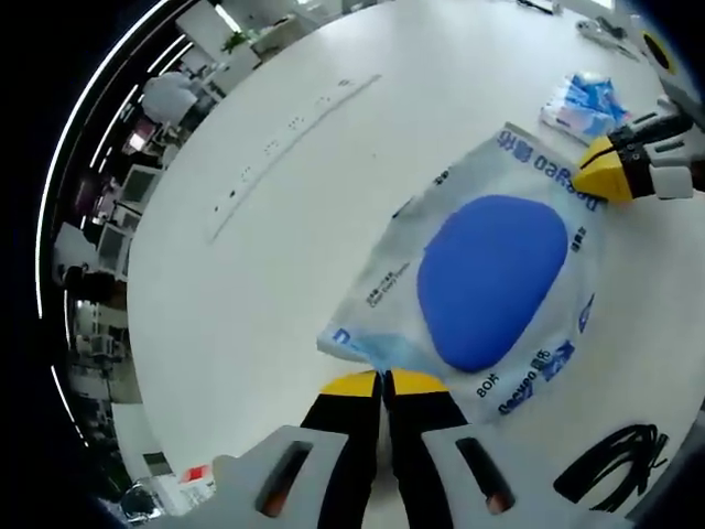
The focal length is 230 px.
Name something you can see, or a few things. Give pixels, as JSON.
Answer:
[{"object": "blue flowered plastic pack", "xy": [585, 106]}]

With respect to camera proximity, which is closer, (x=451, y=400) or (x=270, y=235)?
(x=451, y=400)

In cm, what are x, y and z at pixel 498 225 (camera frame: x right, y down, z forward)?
(7.2, -2.7, 12.1)

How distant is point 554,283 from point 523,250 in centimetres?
2.9

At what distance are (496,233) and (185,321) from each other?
13.09 inches

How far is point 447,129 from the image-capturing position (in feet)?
0.537

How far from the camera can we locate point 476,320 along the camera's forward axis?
11.3 centimetres

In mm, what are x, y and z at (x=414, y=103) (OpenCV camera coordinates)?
(39, -166, 184)

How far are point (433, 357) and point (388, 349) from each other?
0.025 meters

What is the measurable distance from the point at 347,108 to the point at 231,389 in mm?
311

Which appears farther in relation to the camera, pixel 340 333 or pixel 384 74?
pixel 384 74

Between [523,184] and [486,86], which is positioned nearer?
[523,184]

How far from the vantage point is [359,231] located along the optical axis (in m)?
0.163

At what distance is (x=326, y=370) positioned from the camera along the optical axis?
14.5cm

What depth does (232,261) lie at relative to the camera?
0.204m

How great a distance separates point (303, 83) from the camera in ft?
0.910

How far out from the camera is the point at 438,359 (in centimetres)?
11.9

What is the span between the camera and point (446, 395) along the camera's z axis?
0.077m
